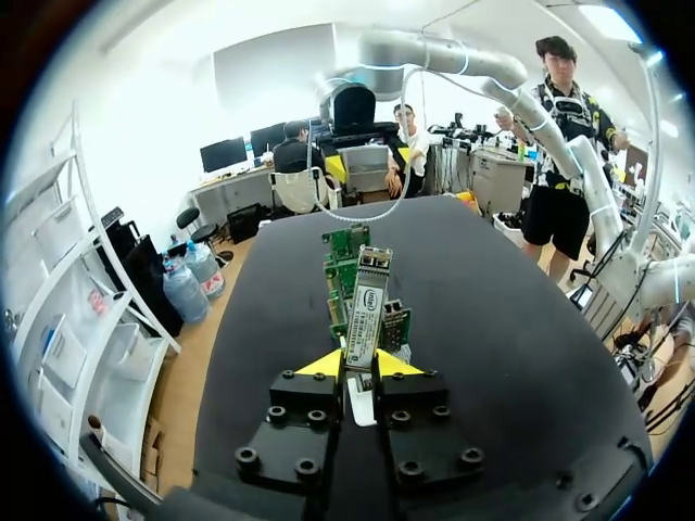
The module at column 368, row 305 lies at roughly 11 cm from the camera.
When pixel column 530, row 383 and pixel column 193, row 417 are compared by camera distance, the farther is pixel column 193, row 417.
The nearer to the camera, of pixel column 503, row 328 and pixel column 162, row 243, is pixel column 503, row 328.
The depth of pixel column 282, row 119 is 235 cm.
